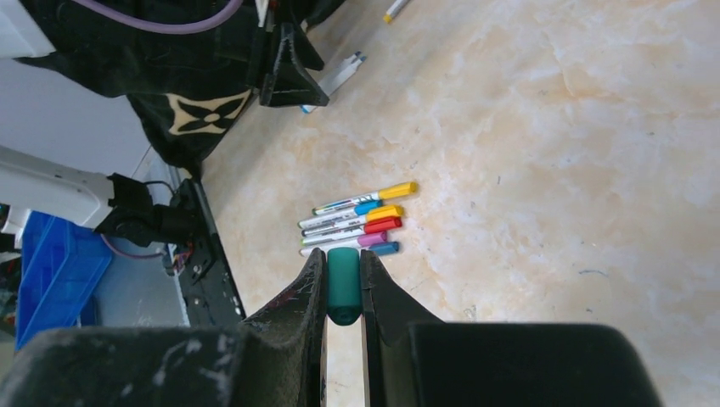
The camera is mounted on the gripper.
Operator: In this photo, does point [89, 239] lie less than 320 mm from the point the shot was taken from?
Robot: Nope.
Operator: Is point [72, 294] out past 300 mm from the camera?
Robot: Yep.
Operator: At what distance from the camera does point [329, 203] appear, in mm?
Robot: 447 mm.
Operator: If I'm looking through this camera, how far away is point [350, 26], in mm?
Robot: 486 mm.
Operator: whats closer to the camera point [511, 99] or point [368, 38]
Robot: Point [511, 99].
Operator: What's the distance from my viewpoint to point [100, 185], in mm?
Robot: 499 mm.
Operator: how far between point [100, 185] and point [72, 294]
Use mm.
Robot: 502 mm.
